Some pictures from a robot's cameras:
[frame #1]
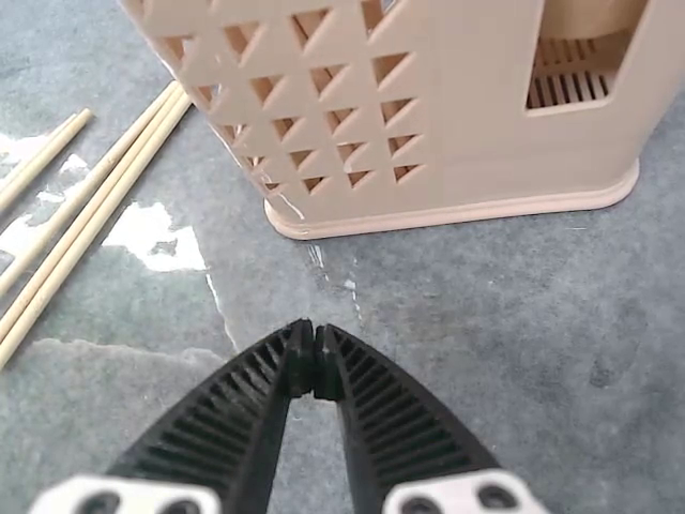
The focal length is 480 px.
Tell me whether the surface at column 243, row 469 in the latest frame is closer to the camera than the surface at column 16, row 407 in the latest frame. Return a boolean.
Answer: true
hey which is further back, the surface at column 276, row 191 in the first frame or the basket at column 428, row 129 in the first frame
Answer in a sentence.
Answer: The more distant is the surface at column 276, row 191 in the first frame.
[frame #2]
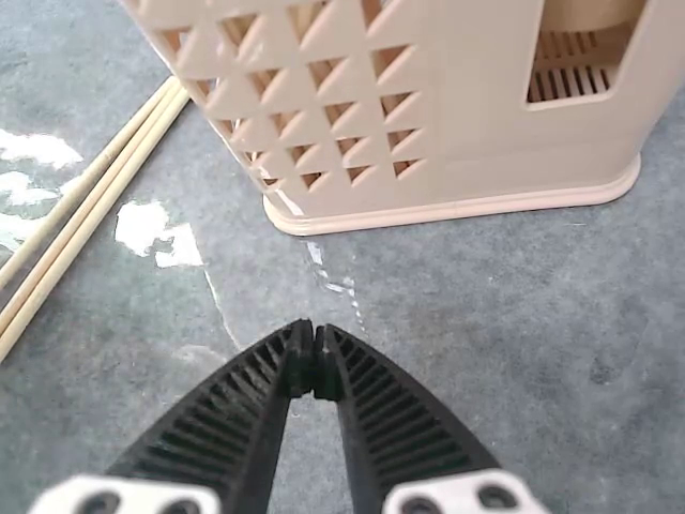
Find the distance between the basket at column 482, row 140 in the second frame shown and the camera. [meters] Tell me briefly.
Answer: Approximately 0.147 m.
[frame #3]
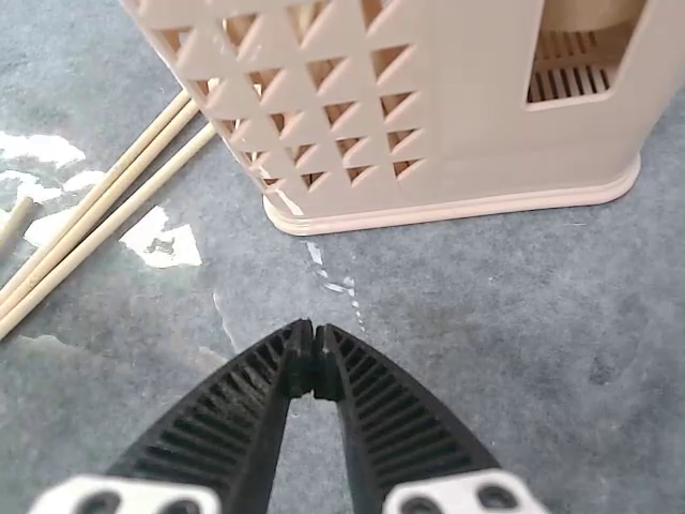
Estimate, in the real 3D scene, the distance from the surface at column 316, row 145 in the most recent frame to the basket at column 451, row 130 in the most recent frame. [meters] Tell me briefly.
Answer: The distance is about 0.040 m.
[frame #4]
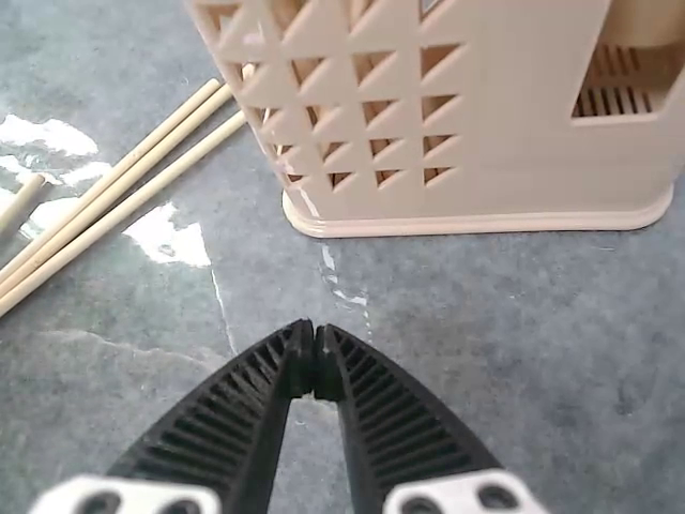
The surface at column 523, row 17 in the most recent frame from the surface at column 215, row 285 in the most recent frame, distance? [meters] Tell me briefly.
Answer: Around 0.140 m, point to point.
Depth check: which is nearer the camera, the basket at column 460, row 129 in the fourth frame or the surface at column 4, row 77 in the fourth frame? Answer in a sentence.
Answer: It's the basket at column 460, row 129 in the fourth frame.
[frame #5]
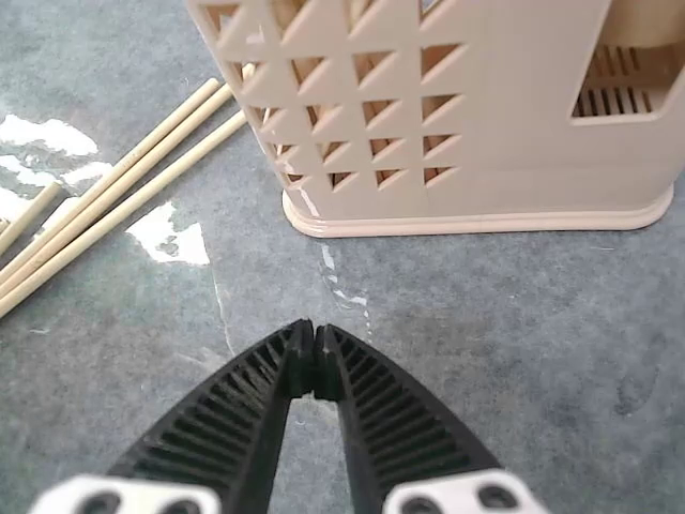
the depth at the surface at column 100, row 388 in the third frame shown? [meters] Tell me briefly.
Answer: 0.187 m, roughly.
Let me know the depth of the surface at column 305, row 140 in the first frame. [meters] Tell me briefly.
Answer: Close to 0.143 m.
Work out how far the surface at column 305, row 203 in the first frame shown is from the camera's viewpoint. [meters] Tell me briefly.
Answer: It's roughly 0.177 m from the lens.
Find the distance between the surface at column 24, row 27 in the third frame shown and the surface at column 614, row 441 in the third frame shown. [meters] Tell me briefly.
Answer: About 0.381 m, straight-line.
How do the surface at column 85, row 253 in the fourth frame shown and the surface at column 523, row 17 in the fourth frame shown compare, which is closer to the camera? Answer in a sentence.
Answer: It looks like the surface at column 523, row 17 in the fourth frame shown is nearer.
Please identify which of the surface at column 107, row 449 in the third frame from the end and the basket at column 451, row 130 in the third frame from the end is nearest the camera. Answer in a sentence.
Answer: Pretty sure it's the basket at column 451, row 130 in the third frame from the end.
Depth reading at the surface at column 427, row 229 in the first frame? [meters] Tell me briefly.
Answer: About 0.191 m.
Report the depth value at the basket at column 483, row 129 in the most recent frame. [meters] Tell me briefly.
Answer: It's roughly 0.133 m from the lens.
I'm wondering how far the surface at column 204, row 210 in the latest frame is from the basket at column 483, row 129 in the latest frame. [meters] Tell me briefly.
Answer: The distance is about 0.125 m.
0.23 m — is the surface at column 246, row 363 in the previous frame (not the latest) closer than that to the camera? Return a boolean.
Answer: true
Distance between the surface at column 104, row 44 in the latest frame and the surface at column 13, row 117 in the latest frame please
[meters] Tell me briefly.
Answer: Around 0.063 m.
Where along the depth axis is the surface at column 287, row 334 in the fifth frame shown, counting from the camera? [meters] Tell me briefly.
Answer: 0.131 m from the camera.
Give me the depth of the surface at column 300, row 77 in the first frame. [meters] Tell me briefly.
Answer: About 0.120 m from the camera.
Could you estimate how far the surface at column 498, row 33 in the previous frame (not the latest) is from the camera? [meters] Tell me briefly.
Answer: Its depth is about 0.105 m.
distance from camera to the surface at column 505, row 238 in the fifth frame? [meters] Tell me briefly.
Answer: 0.181 m, roughly.
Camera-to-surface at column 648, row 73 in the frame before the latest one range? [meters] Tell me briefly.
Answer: It's roughly 0.156 m from the lens.
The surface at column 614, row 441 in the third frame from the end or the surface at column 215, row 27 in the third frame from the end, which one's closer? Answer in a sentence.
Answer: The surface at column 215, row 27 in the third frame from the end is nearer.
